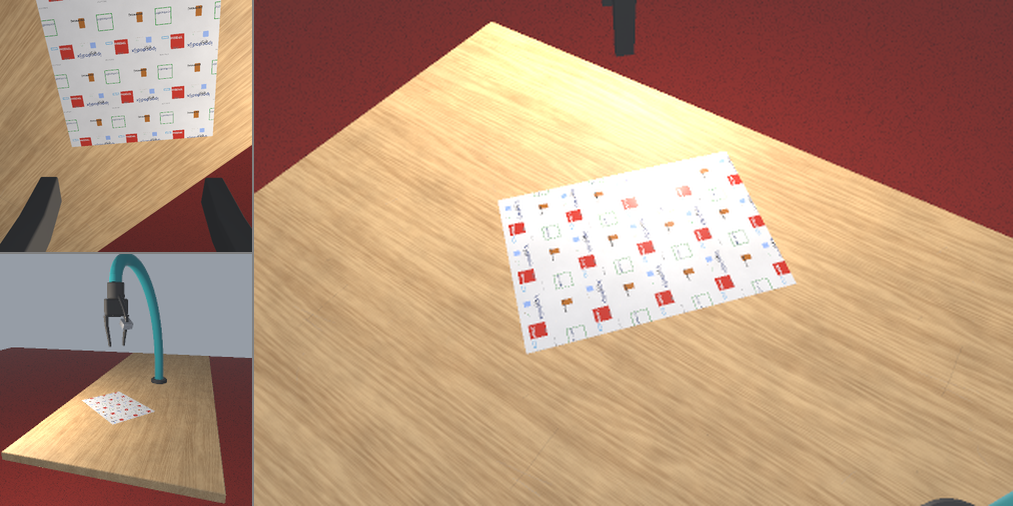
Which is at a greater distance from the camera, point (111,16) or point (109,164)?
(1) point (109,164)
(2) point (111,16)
(1)
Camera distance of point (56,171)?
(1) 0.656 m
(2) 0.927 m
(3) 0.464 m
(3)
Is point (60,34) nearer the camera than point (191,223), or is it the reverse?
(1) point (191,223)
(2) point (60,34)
(2)
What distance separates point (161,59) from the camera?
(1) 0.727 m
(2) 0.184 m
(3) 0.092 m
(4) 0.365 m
(4)
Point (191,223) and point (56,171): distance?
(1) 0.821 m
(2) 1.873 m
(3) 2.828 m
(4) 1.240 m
(4)
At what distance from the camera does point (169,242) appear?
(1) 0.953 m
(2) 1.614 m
(2)
